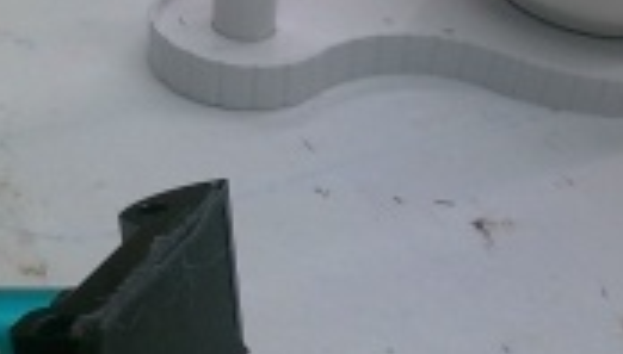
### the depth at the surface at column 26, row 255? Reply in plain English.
The surface at column 26, row 255 is at a depth of 7.7 inches.

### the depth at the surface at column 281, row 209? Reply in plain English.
The surface at column 281, row 209 is at a depth of 8.6 inches.

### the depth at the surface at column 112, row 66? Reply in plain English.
The surface at column 112, row 66 is at a depth of 10.3 inches.

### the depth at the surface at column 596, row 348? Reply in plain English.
The surface at column 596, row 348 is at a depth of 7.4 inches.

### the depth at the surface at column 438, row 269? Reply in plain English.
The surface at column 438, row 269 is at a depth of 8.1 inches.

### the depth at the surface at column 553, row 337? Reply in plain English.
The surface at column 553, row 337 is at a depth of 7.5 inches.

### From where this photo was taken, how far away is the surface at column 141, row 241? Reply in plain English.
The surface at column 141, row 241 has a depth from the camera of 3.5 inches.

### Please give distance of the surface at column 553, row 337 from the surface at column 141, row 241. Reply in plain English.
The segment joining the surface at column 553, row 337 and the surface at column 141, row 241 has a length of 5.2 inches.

